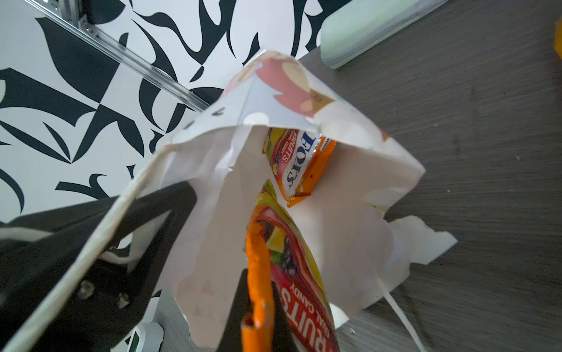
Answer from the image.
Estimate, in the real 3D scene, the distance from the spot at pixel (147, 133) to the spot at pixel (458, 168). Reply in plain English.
Roughly 697 millimetres.
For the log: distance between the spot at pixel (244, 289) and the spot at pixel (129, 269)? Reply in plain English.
Approximately 83 millimetres.
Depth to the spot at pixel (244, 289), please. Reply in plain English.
It's roughly 72 millimetres from the lens.
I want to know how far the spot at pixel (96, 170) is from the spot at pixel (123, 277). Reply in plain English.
My estimate is 556 millimetres.
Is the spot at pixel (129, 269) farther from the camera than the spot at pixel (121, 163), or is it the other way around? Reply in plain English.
The more distant is the spot at pixel (121, 163).
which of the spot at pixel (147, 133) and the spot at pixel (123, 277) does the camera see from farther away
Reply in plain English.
The spot at pixel (147, 133) is further.
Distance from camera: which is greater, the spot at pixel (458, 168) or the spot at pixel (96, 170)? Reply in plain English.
Looks like the spot at pixel (96, 170).
